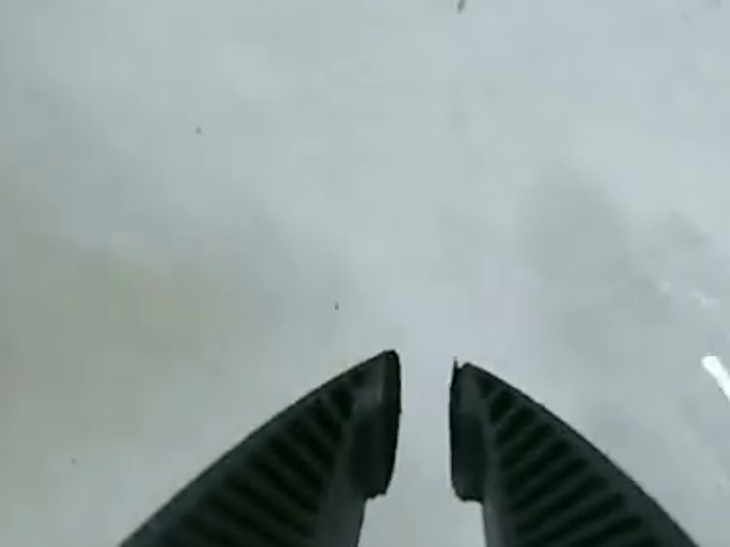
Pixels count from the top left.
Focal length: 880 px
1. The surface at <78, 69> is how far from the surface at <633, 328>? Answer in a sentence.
The segment joining the surface at <633, 328> and the surface at <78, 69> has a length of 12.8 centimeters.
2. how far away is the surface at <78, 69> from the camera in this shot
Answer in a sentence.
The z-distance from the camera to the surface at <78, 69> is 18.9 centimeters.
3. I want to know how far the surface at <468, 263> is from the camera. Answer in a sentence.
In this image, the depth of the surface at <468, 263> is roughly 18.7 centimeters.
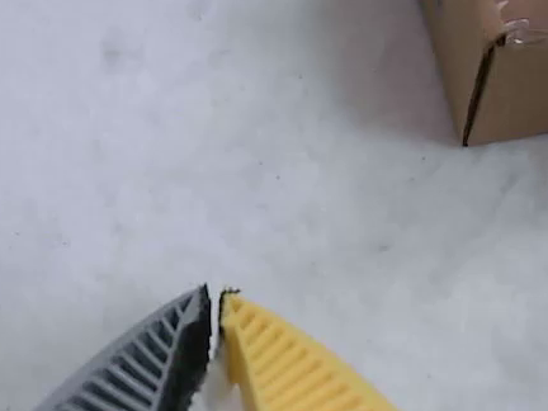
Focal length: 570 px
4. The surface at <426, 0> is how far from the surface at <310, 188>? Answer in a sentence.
The segment joining the surface at <310, 188> and the surface at <426, 0> has a length of 7.3 centimeters.
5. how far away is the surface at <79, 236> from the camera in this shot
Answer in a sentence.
The z-distance from the camera to the surface at <79, 236> is 18.8 centimeters.
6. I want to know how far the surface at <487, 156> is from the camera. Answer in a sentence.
In this image, the depth of the surface at <487, 156> is roughly 17.3 centimeters.
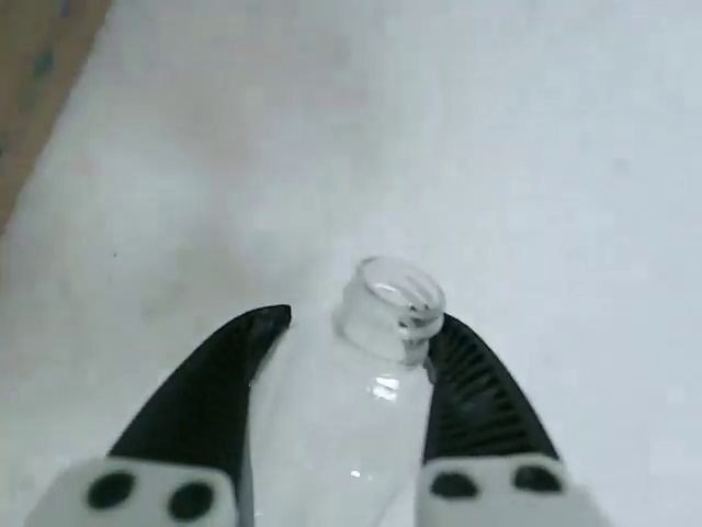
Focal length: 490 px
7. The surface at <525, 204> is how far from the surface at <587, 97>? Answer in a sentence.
The segment joining the surface at <587, 97> and the surface at <525, 204> has a length of 3.7 centimeters.
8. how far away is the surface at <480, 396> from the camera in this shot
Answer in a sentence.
The z-distance from the camera to the surface at <480, 396> is 10.0 centimeters.
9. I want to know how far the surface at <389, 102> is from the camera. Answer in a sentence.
In this image, the depth of the surface at <389, 102> is roughly 14.8 centimeters.
